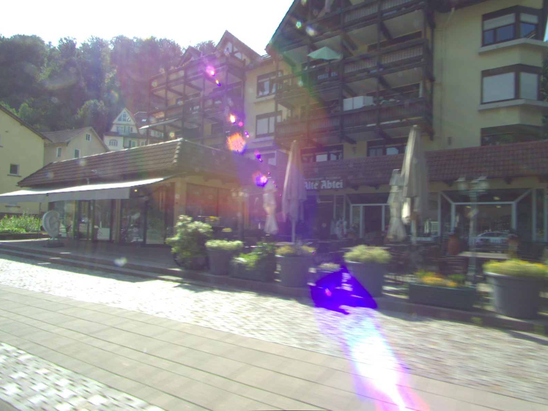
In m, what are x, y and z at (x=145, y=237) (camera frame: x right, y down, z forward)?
(-5.54, 1.34, 14.75)

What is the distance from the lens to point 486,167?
1284 centimetres

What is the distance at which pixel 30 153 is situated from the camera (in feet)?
149

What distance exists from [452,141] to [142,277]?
15.3 metres

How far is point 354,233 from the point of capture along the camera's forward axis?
15705 millimetres

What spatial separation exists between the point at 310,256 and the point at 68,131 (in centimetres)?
6389

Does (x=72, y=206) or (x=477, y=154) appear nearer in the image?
(x=477, y=154)

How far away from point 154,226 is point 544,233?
17.3 metres

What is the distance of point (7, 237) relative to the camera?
1872 cm

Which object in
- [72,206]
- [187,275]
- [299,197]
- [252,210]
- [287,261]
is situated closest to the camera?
[287,261]

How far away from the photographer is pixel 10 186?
43.3m

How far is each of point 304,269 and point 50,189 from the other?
16.4m

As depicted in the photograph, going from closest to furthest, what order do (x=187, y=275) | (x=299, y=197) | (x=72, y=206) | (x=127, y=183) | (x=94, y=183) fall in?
(x=187, y=275) → (x=299, y=197) → (x=127, y=183) → (x=94, y=183) → (x=72, y=206)

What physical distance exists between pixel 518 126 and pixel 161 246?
16.9 metres

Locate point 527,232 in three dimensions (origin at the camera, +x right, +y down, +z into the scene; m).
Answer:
(11.44, 1.14, 14.61)

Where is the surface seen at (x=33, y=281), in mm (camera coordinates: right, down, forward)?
(-5836, 1777, 8418)

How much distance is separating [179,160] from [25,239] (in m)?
12.0

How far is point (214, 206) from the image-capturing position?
1652 centimetres

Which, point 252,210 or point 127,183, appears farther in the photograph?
point 252,210

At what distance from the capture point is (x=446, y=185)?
14.5 meters

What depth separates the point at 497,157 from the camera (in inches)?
512

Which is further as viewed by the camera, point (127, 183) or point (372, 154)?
point (372, 154)

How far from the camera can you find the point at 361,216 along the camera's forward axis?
16.1 metres
